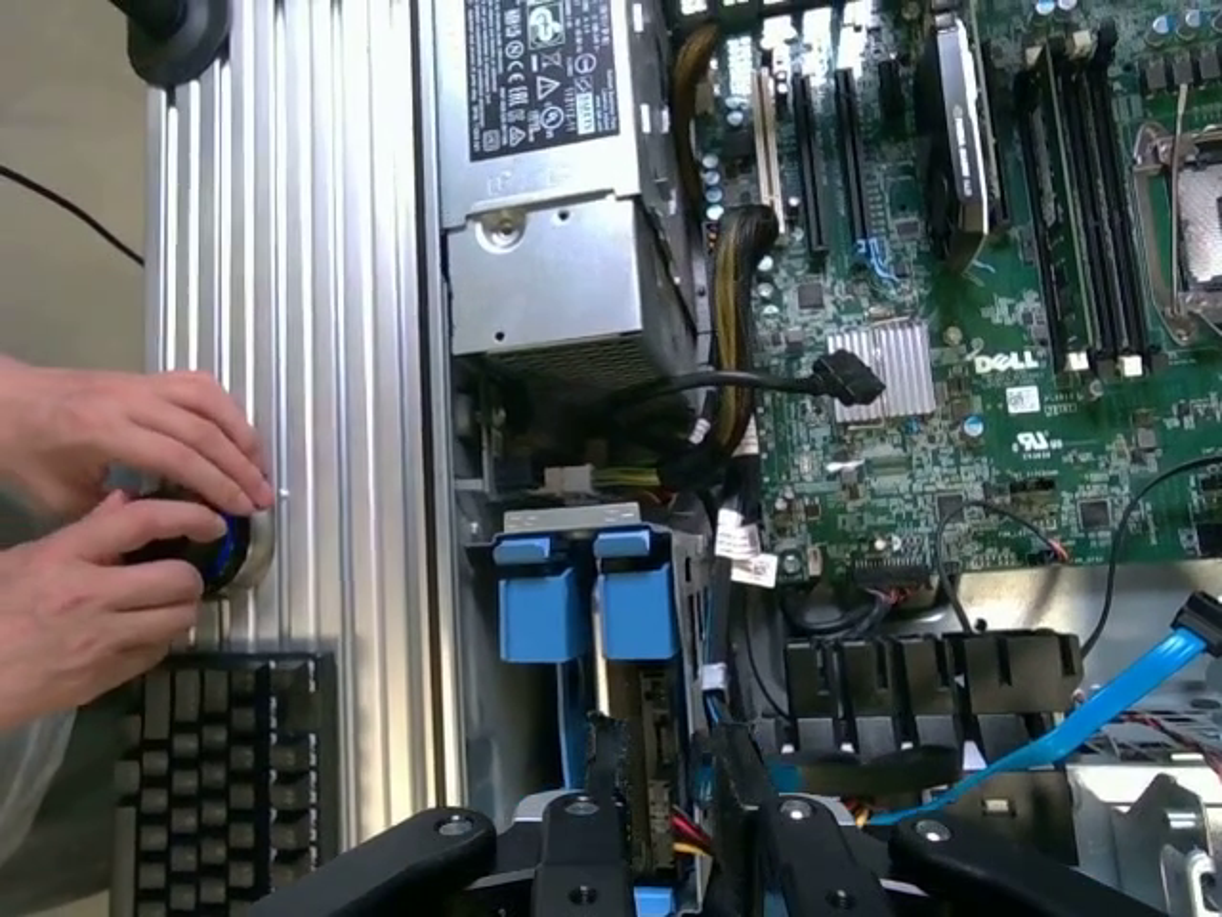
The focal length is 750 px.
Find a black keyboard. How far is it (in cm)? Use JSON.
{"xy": [226, 778], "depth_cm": 39.0}
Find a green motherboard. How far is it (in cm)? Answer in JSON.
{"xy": [1016, 411], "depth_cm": 33.7}
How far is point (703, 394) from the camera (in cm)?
37.9
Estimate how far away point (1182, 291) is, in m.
0.32
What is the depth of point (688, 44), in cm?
31.8
